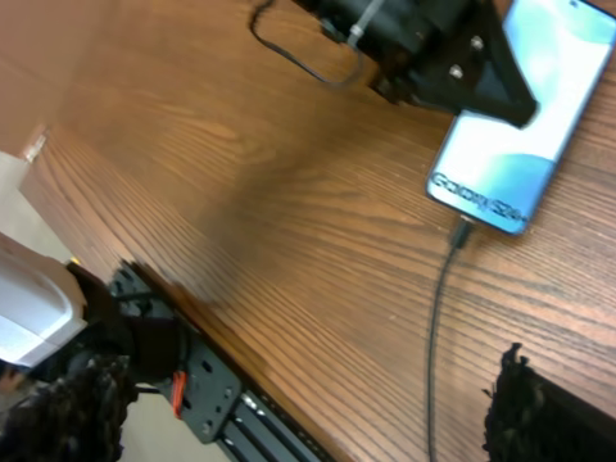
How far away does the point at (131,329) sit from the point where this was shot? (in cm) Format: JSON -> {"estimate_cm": 36.7}
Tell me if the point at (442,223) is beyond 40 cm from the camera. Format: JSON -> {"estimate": false}
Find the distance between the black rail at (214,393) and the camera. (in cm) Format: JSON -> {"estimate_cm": 38.9}
